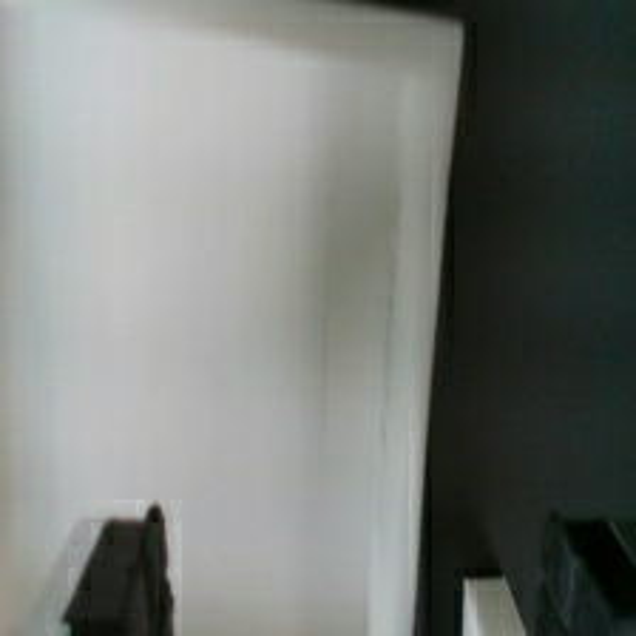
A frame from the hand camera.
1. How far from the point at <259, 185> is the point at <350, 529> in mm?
103 millimetres
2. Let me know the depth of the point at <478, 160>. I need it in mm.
192 millimetres
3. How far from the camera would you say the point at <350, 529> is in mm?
220 millimetres
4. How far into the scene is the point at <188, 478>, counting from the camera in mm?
214 millimetres
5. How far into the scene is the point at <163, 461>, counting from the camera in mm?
212 millimetres
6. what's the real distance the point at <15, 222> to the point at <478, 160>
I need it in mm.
198 millimetres
